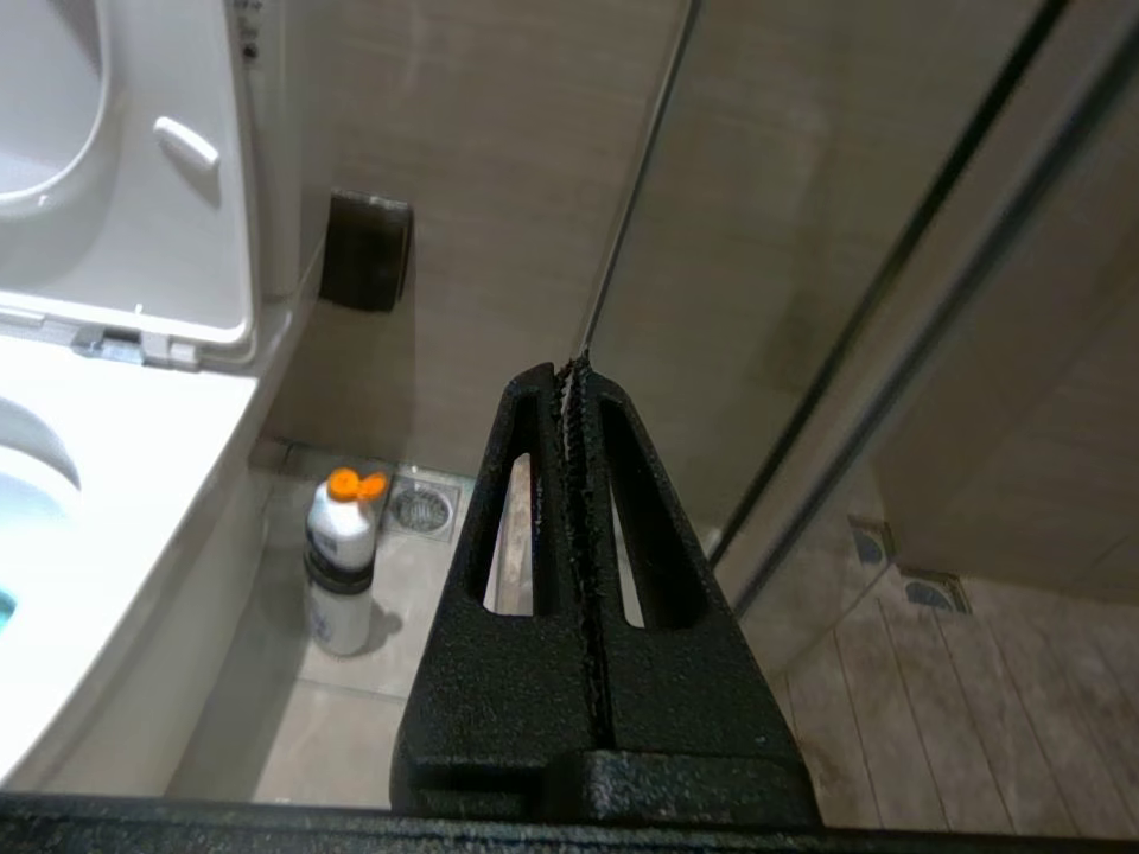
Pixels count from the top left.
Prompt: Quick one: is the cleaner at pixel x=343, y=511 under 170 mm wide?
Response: yes

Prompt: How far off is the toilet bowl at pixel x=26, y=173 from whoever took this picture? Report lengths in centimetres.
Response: 51.6 cm

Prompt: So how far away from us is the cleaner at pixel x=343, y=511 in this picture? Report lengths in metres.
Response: 0.744 m

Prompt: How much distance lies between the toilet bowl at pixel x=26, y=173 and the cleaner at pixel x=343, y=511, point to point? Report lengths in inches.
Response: 15.1 in

